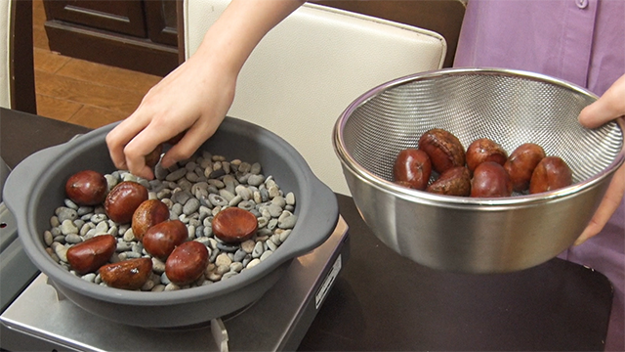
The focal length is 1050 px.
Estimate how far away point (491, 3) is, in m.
1.019
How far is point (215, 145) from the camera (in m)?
0.979
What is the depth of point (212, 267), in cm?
84.9
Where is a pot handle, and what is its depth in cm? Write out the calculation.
Pixel: (314, 221)
Edges: (280, 261), (330, 189)
Size in the image = √((330 − 280)² + (261 − 189)²) = 88 px
Real size ≈ 7.0 cm
Depth = focal length × real size / size in the image = 1050 × 7.0 / 88 = 83.5 cm
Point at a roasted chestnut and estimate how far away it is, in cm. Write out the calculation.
Pixel: (127, 273)
Edges: (101, 277), (151, 269)
Size in the image = √((151 − 101)² + (277 − 269)²) = 51 px
Real size ≈ 4.0 cm
Depth = focal length × real size / size in the image = 1050 × 4.0 / 51 = 82.4 cm
